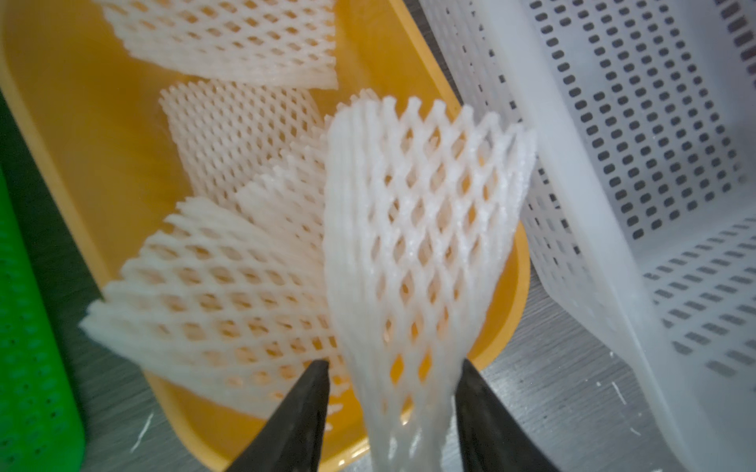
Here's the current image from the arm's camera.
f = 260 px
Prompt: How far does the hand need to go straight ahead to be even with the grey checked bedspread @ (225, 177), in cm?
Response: I can't see the grey checked bedspread here.

